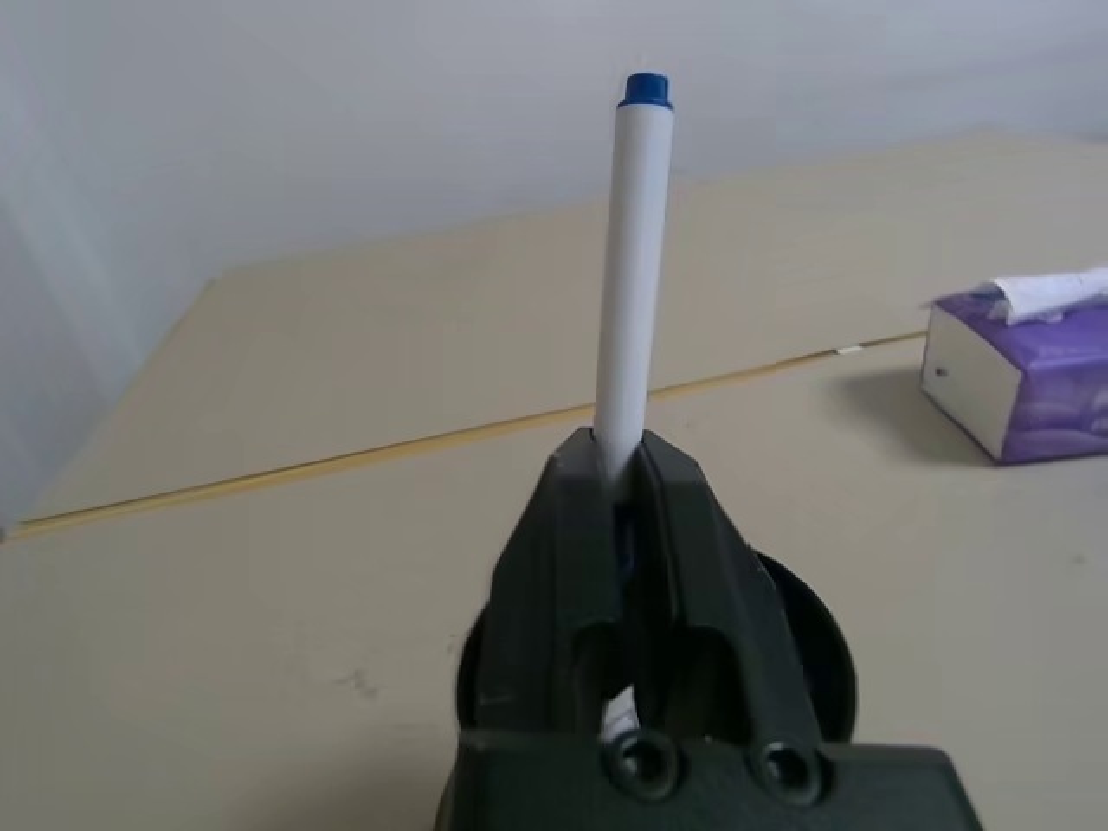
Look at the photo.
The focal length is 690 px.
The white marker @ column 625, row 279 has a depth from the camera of 0.115 m.
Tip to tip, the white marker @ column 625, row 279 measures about 0.068 m.
